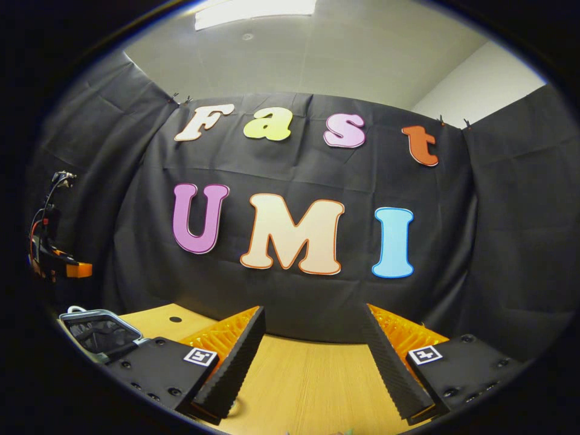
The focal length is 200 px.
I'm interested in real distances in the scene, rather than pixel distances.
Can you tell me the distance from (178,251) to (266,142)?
2.136 feet

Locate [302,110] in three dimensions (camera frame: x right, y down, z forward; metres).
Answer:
(0.047, -0.623, 0.852)

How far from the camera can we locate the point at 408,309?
588mm

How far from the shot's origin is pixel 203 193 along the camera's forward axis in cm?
75.6

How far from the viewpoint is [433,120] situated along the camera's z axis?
0.796m

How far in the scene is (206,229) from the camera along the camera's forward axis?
0.695 metres

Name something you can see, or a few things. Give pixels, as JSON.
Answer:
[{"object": "suitcase", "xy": [99, 331]}]

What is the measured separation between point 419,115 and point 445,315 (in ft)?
4.145

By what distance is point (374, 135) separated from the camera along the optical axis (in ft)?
2.571

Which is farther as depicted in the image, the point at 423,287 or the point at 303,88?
the point at 303,88

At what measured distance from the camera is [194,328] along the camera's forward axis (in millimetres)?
575

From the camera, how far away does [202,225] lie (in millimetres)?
722

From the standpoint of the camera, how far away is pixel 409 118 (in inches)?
31.50

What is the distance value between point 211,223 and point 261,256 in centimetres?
23.8

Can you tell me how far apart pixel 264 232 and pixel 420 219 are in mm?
626

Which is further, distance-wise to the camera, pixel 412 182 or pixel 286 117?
pixel 286 117

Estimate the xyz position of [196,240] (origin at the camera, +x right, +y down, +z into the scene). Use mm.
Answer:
(-370, 97, 697)

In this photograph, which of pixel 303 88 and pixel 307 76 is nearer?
pixel 307 76
